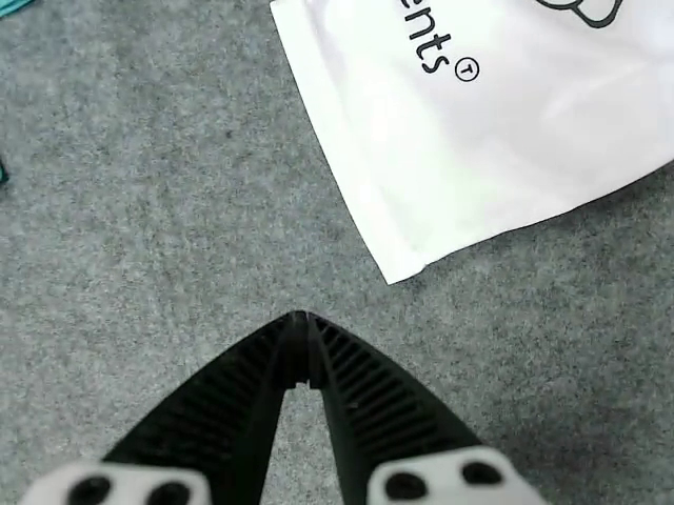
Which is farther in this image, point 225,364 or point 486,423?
point 486,423

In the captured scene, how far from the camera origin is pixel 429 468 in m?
0.076

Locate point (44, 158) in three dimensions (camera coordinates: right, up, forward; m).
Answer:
(-0.145, 0.046, 0.249)

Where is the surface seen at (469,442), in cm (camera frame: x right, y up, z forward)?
(2.5, -3.4, 8.3)

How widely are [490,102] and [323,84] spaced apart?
8.0cm

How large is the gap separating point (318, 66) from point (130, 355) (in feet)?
0.589

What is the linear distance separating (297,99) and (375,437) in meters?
0.187

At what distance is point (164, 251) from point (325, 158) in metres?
0.097

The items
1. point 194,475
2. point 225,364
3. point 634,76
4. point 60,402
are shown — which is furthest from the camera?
point 60,402

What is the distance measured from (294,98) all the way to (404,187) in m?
0.070

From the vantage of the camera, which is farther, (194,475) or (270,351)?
(270,351)

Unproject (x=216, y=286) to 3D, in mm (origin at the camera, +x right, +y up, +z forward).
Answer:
(-56, -21, 251)

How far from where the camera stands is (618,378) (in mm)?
241

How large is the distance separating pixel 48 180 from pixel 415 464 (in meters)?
0.245

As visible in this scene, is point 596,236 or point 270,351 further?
point 596,236

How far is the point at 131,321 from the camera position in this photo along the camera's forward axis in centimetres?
25.7

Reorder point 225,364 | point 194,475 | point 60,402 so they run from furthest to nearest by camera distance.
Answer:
point 60,402, point 225,364, point 194,475

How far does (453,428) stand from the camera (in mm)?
87

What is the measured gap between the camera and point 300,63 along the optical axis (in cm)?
23.4

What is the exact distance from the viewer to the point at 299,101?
238mm

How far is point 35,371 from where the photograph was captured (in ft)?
0.864

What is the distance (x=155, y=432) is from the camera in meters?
0.086

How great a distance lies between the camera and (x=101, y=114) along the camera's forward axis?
0.244 m
